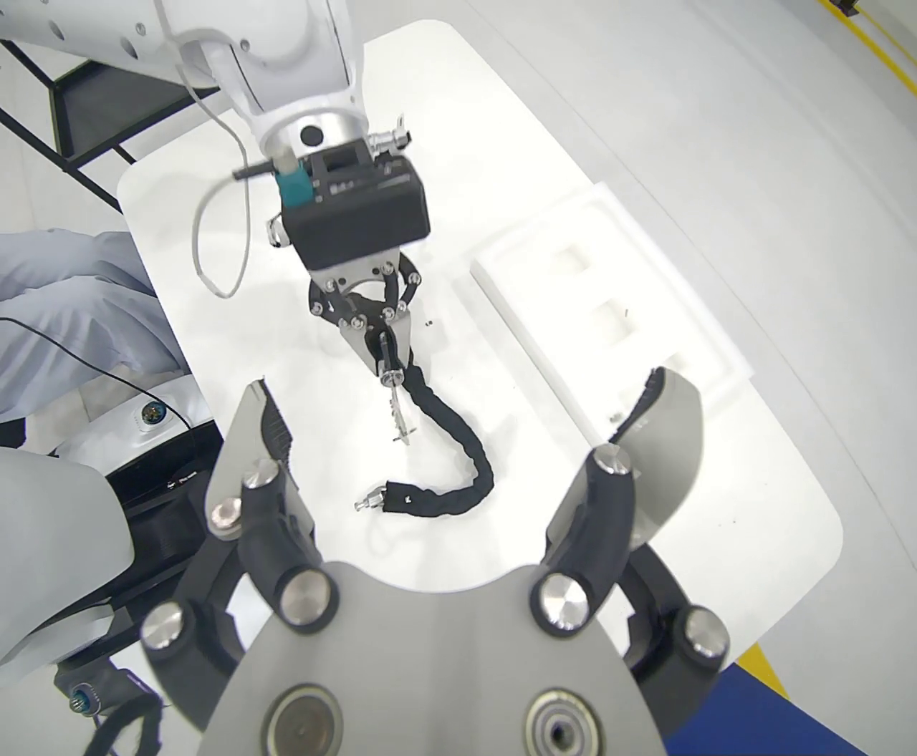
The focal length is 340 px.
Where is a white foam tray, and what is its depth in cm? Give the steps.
Pixel: (587, 292)
Opposite edges: (540, 371), (679, 275)
Apparent size = √((679 − 540)² + (371 − 275)²) = 169 px
Physical size ≈ 21.7 cm
Distance from the camera = focal length × physical size ÷ apparent size = 340 × 21.7 ÷ 169 = 43.7 cm
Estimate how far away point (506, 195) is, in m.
0.478
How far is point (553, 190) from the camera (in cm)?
47.8
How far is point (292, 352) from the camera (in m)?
0.436
